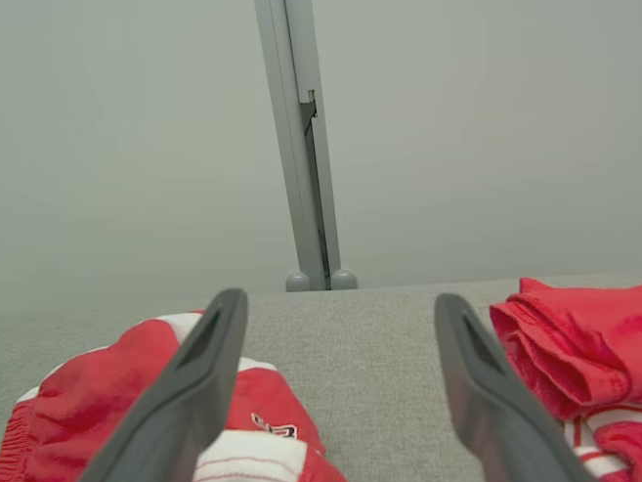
Input: Depth-wise, the surface at (428, 422) or the surface at (297, 109): which comes first? Use a full sentence.
Output: Of the surface at (428, 422) and the surface at (297, 109), nearest the camera position is the surface at (428, 422).
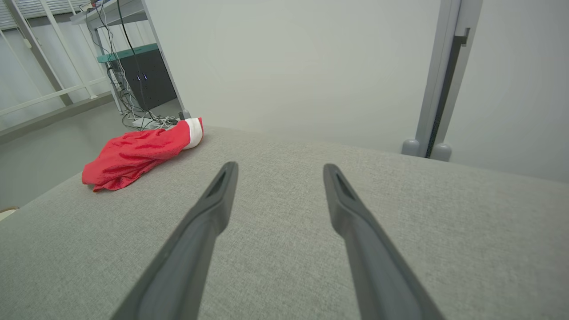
Input: Depth-wise, the surface at (282, 165) or the surface at (468, 93): which comes first? Use a full sentence.
Output: Of the surface at (282, 165) and the surface at (468, 93), nearest the camera position is the surface at (282, 165).
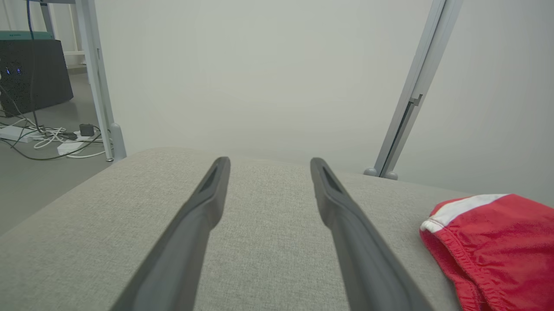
Input: Depth-wise, the surface at (310, 252) or the surface at (320, 288): which comes first? Use a full sentence.
Output: Of the surface at (310, 252) and the surface at (320, 288), nearest the camera position is the surface at (320, 288).
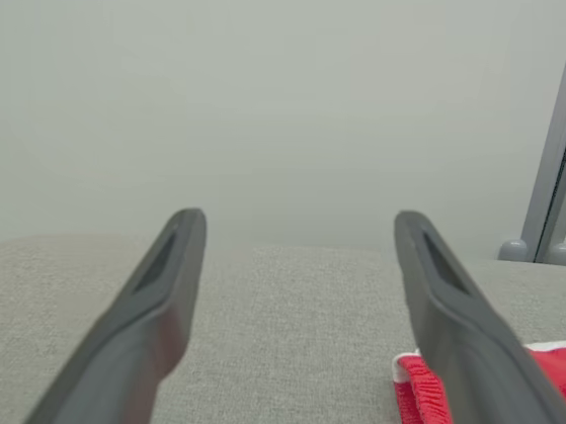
Input: Depth-wise, the surface at (120, 202) or the surface at (505, 84): which comes first? Use a full sentence.
Output: Of the surface at (120, 202) and the surface at (505, 84), nearest the camera position is the surface at (505, 84).
